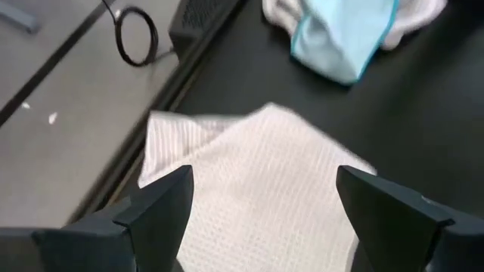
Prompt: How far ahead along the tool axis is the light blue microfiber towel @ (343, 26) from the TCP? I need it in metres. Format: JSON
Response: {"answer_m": 0.252}

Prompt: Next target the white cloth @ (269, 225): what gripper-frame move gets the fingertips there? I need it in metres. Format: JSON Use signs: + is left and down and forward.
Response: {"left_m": -0.018, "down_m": 0.132, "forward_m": 0.130}

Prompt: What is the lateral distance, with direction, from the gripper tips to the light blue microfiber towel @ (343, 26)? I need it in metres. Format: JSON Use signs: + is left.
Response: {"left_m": -0.119}

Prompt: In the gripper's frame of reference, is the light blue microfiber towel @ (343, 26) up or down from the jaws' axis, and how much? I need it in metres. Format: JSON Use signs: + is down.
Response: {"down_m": -0.084}

